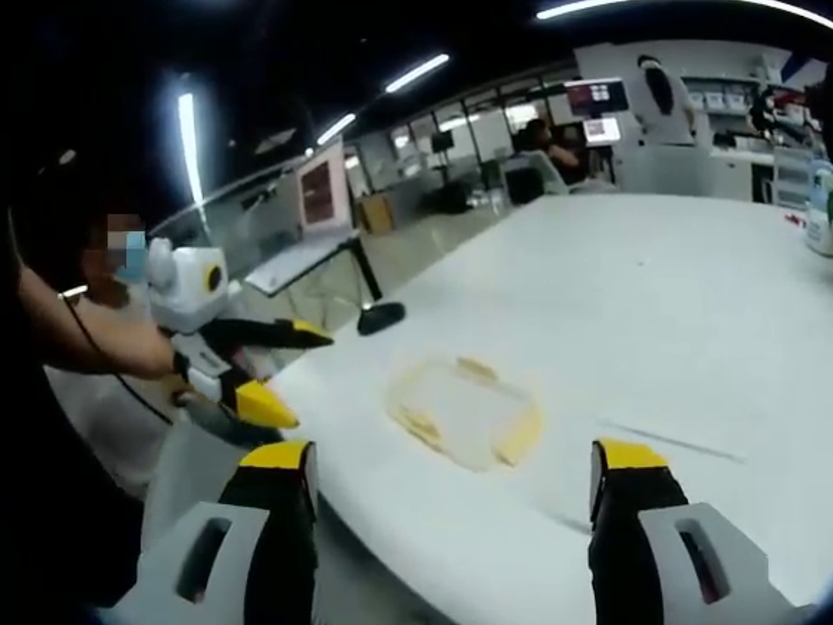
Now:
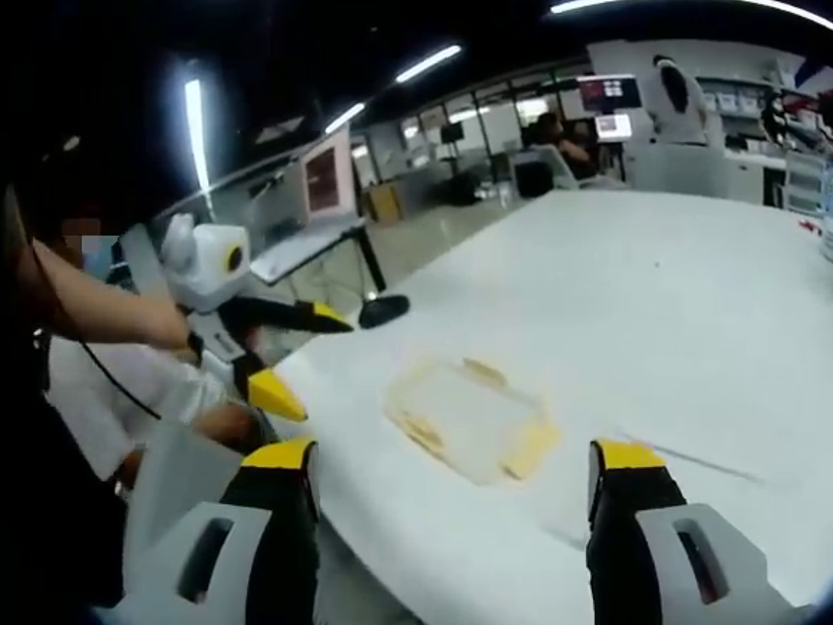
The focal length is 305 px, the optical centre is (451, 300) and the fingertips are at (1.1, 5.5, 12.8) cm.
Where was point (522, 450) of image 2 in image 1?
[515, 439]
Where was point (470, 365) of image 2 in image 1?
[463, 364]
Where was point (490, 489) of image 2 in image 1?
[485, 475]
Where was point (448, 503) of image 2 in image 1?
[446, 490]
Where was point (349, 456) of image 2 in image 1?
[349, 452]
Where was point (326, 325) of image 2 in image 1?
[309, 340]
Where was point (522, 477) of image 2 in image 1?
[514, 463]
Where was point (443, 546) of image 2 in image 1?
[442, 530]
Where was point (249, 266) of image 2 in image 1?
[235, 283]
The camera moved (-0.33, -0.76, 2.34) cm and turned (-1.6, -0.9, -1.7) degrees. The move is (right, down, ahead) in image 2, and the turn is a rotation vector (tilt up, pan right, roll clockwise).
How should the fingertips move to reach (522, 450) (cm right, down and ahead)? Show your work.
Match in image 1: (515, 439)
Lens distortion: too large to triangulate
Depth by eye ≈ 25.1 cm
Right of the camera ≈ 6.5 cm
Down from the camera ≈ 13.7 cm
From the fingertips = (right, down, depth) - fingertips = (6.5, 13.7, 25.1) - (1.1, 5.5, 12.8) = (5.4, 8.2, 12.3) cm
Between the fingers? no
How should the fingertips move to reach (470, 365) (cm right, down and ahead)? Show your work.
Match in image 1: (463, 364)
Lens distortion: small
Corrected for the turn = (463, 364) rotated by (1.6, 0.9, 1.7) degrees = (466, 356)
Shift in y = 356 - 365 = -9 px, too small to triangulate
Depth by eye ≈ 34.7 cm
Right of the camera = (x - centre x) × depth / focal length = (470 - 451) × 34.7 / 305 = 2.2 cm
Down from the camera = (y - centre y) × depth / focal length = (365 - 300) × 34.7 / 305 = 7.4 cm
From the fingertips = (right, down, depth) - fingertips = (2.2, 7.4, 34.7) - (1.1, 5.5, 12.8) = (1.1, 1.9, 21.9) cm
Between the fingers? no
